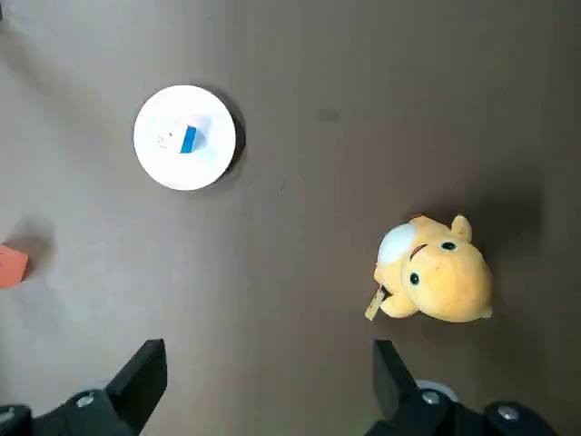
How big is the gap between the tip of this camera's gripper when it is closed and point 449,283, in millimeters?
336

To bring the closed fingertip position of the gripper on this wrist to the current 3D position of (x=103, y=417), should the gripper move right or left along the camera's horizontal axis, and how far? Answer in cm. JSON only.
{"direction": "left", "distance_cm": 3.9}

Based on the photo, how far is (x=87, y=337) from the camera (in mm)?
693

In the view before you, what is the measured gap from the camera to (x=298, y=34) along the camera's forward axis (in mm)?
620

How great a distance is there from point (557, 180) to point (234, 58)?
0.621 meters

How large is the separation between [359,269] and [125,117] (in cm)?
51.7

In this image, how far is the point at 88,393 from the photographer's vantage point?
98 mm

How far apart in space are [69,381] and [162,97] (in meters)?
0.591

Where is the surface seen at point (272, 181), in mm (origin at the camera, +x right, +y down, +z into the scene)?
(-35, -70, 648)

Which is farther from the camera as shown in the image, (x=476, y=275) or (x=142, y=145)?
(x=142, y=145)

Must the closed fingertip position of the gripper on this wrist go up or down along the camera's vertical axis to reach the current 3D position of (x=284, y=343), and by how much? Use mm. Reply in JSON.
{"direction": "down", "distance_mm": 185}

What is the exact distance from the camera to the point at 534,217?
63.5cm

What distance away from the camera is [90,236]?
2.205 feet

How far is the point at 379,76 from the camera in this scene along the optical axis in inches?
24.48

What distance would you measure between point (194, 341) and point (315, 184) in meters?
0.384

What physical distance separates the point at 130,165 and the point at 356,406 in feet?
2.082

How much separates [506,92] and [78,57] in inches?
30.46

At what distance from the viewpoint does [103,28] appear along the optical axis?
633 millimetres

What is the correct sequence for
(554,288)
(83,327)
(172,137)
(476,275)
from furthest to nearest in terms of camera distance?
(83,327) → (554,288) → (172,137) → (476,275)

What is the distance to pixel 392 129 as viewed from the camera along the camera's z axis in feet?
2.066

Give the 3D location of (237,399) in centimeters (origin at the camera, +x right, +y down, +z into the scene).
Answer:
(-10.8, 35.6, 69.3)

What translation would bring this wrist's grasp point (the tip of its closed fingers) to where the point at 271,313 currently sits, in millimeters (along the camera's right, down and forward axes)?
(-29, 126, 517)

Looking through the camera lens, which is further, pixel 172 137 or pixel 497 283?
pixel 497 283

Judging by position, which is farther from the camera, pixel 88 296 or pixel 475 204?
pixel 88 296

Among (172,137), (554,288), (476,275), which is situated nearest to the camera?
(476,275)

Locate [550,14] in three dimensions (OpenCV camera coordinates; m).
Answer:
(0.443, -0.351, 0.600)

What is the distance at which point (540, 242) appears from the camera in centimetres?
63.9
